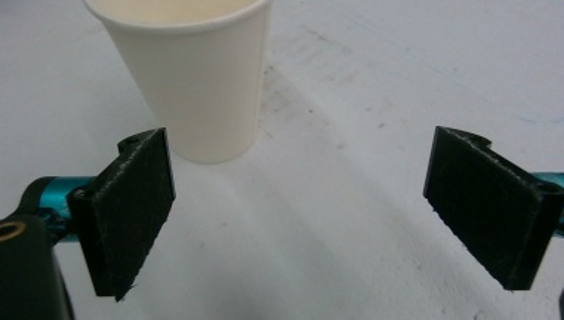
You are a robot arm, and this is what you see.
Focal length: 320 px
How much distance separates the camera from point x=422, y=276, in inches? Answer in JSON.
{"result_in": 5.8}
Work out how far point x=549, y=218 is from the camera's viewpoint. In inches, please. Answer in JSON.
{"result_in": 2.7}
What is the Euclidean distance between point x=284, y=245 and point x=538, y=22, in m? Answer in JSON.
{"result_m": 0.298}
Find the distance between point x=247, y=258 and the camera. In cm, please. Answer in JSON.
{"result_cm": 14.7}
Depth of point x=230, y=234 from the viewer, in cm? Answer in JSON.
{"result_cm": 15.4}
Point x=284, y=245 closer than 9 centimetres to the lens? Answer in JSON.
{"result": false}
